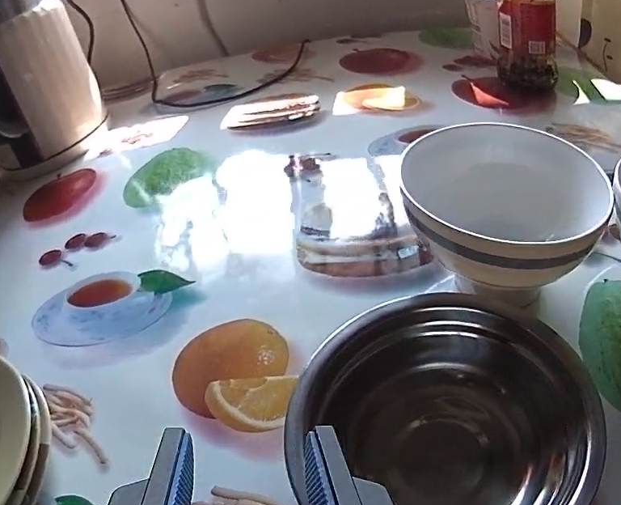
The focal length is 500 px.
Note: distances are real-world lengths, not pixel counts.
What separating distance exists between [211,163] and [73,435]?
0.263 m

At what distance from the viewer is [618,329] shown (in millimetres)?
236

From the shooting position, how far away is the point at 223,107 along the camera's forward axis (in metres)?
0.514

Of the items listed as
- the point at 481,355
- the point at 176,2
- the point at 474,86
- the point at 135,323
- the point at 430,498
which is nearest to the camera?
the point at 430,498

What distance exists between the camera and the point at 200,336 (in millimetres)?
278

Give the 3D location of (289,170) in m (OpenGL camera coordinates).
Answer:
(-0.016, 0.066, -0.394)

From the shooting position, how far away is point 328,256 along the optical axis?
312 millimetres

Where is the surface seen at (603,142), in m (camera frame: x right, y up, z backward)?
(0.253, 0.101, -0.369)

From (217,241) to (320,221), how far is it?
7.3 centimetres

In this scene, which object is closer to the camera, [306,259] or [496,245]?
[496,245]

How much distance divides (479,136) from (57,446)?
0.293 meters

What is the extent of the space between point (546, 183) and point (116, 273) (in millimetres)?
285

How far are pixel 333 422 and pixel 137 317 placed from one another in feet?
0.513

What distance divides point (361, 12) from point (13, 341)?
1.953ft

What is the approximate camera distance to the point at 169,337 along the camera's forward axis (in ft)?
0.922

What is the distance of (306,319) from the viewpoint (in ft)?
0.906

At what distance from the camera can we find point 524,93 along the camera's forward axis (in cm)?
44.9

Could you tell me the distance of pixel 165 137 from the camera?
485 millimetres

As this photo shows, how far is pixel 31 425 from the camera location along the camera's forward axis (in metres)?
0.212

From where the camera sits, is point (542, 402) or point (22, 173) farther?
point (22, 173)

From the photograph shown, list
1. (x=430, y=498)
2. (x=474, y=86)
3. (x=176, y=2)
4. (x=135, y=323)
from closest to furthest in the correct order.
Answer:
(x=430, y=498)
(x=135, y=323)
(x=474, y=86)
(x=176, y=2)

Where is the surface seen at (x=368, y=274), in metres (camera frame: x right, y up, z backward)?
(0.034, -0.013, -0.295)

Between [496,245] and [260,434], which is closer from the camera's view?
[496,245]
